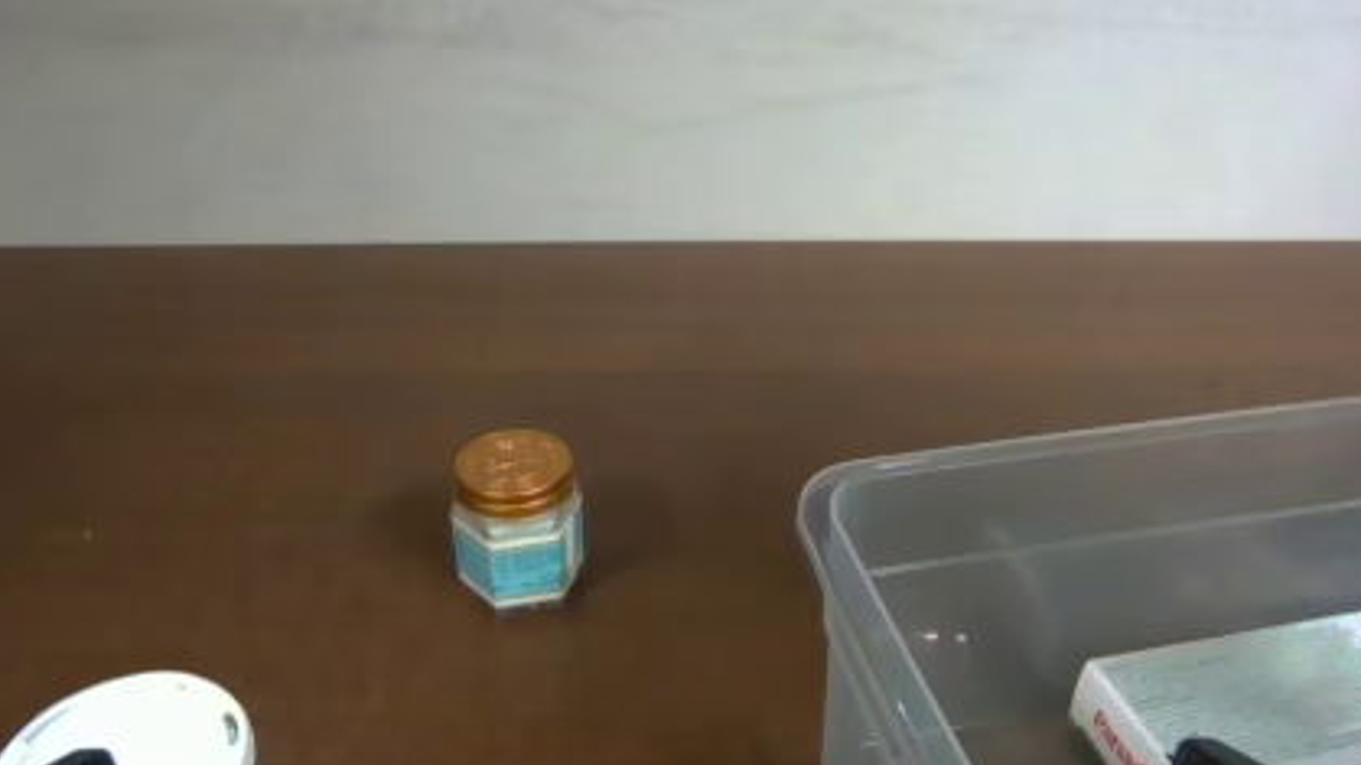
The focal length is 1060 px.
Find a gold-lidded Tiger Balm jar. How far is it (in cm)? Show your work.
Location: (516, 512)
Edges: (509, 430), (524, 608)
Span in pixels = √((524 - 509)² + (608 - 430)²) = 179 px
True span ≈ 6.0 cm
Depth = focal length · true span / span in pixels = 1060 · 6.0 / 179 = 35.5 cm
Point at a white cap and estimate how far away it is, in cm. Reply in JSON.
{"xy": [164, 717], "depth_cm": 16.3}
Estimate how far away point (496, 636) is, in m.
0.350
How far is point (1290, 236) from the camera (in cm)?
61.5
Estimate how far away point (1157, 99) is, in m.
0.573
